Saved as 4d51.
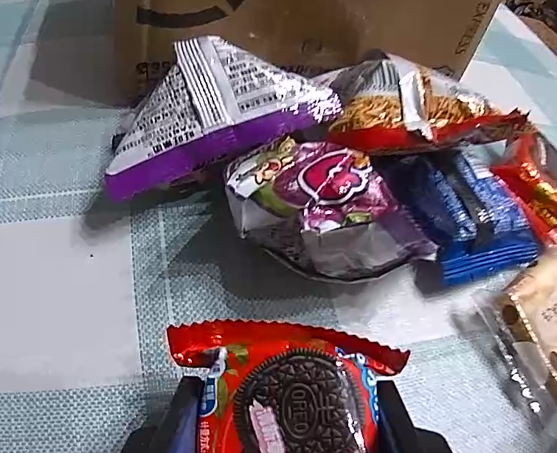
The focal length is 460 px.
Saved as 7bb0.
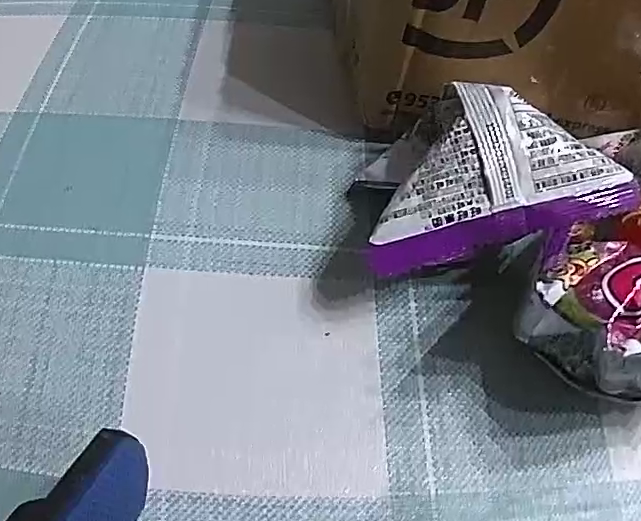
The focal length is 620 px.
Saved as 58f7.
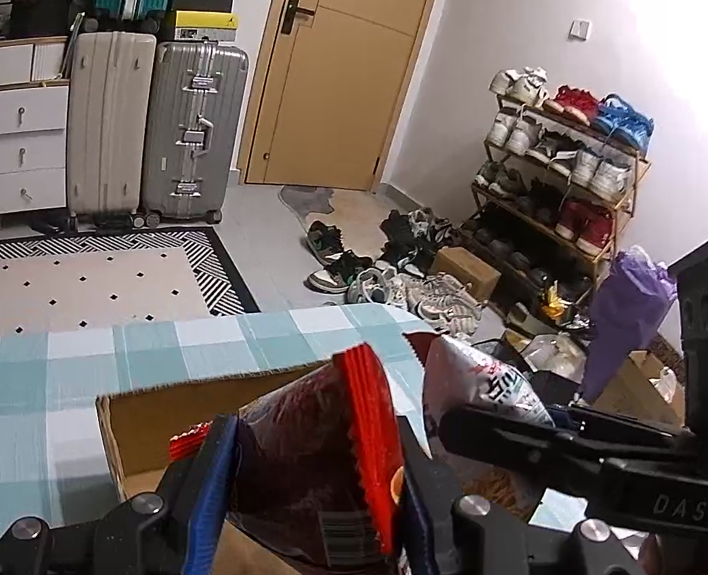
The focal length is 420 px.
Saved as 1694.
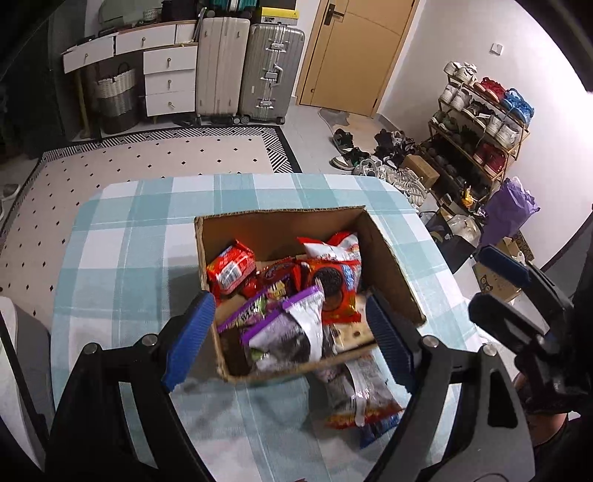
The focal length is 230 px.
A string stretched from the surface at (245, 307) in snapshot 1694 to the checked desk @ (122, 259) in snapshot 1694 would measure two hundred four millimetres.
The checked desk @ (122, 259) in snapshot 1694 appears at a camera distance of two hundred sixty millimetres.
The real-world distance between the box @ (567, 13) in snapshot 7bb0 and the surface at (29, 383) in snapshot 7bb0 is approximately two hundred eighteen millimetres.
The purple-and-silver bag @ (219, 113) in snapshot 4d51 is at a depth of one hundred sixty-two millimetres.
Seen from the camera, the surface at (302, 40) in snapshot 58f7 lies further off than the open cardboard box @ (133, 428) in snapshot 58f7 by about one thousand six hundred thirteen millimetres.
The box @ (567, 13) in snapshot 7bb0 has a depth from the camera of one hundred ninety-five millimetres.
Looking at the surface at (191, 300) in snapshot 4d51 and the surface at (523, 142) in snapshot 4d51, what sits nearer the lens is the surface at (191, 300) in snapshot 4d51.
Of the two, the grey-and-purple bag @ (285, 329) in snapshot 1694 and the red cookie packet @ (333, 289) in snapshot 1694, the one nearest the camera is the grey-and-purple bag.
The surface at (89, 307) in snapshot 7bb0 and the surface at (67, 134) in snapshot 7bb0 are eighty-four millimetres apart.
